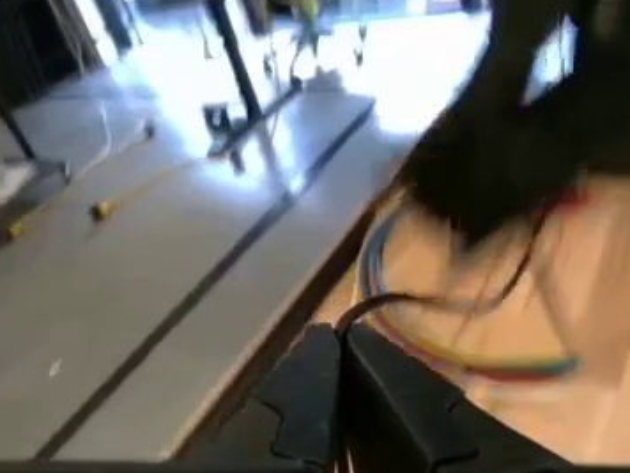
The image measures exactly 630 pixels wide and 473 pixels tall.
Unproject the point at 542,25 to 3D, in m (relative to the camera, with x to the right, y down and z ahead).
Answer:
(0.069, -0.064, 0.179)

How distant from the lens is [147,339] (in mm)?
1901

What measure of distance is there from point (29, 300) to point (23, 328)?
0.648 feet

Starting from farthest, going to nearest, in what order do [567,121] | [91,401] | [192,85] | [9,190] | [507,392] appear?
[192,85], [9,190], [91,401], [507,392], [567,121]

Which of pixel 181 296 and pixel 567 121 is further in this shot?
pixel 181 296

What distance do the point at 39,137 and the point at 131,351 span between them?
2.59 m

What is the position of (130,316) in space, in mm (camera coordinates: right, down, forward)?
(-672, 289, 2031)

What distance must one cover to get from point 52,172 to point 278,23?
1595 millimetres

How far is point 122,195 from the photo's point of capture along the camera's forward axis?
2888 mm

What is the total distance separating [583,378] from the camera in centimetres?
45.2

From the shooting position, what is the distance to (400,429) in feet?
0.22

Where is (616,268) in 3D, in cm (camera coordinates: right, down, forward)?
(27.3, 2.9, 53.4)

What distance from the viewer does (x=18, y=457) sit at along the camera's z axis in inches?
63.32

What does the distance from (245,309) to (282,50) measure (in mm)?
2131

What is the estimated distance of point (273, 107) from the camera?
3303 millimetres

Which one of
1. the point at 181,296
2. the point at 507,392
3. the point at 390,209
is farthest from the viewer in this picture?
the point at 181,296

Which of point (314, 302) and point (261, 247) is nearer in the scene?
point (314, 302)

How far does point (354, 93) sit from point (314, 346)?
125.28 inches

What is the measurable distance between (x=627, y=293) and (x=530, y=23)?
1.321 feet

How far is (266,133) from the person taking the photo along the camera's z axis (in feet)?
9.99

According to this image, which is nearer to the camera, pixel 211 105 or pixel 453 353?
pixel 453 353

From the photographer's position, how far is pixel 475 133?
0.19m

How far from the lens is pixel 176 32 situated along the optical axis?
175.60 inches
